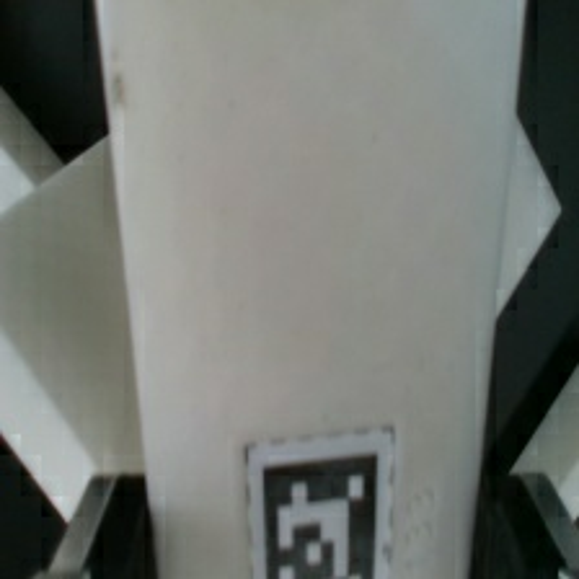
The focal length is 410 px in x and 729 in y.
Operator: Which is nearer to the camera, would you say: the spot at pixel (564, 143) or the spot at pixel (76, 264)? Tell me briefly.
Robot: The closer one is the spot at pixel (76, 264).
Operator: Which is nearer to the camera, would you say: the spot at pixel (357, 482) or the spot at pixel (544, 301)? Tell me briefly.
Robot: The closer one is the spot at pixel (357, 482).
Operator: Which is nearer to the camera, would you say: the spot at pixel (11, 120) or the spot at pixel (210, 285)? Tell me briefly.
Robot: The closer one is the spot at pixel (210, 285).
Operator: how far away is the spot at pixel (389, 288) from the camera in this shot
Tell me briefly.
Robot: Depth: 6.3 cm.
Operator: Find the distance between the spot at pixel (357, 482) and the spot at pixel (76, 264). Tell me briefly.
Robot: It's about 9.6 cm.
